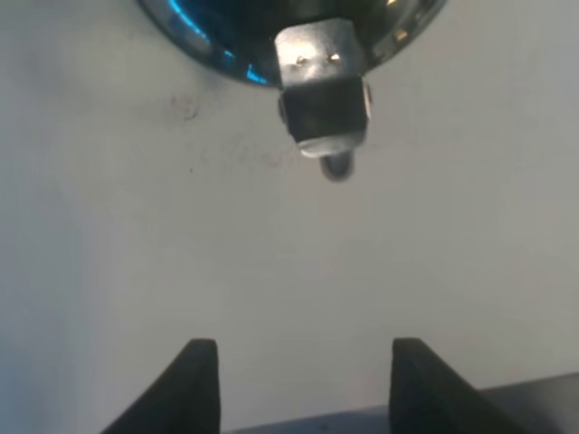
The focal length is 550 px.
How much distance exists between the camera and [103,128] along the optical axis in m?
0.26

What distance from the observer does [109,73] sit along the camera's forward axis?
25.2cm

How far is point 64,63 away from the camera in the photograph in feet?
0.82

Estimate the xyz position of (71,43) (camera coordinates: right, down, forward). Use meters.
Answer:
(-0.096, -0.076, 0.246)

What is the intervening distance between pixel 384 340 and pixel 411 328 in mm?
16

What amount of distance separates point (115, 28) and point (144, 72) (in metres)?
0.02

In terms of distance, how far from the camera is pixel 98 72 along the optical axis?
0.826ft

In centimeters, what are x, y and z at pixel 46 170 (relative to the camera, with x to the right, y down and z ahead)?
(-12.0, -2.2, 27.5)

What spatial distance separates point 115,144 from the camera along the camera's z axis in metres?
0.27

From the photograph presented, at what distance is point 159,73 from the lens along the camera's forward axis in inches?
9.89

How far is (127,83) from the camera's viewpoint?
0.833 feet

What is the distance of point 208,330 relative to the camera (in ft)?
1.04

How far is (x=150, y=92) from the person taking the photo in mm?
255

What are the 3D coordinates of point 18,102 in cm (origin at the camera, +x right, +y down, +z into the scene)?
(-12.6, -5.3, 25.9)
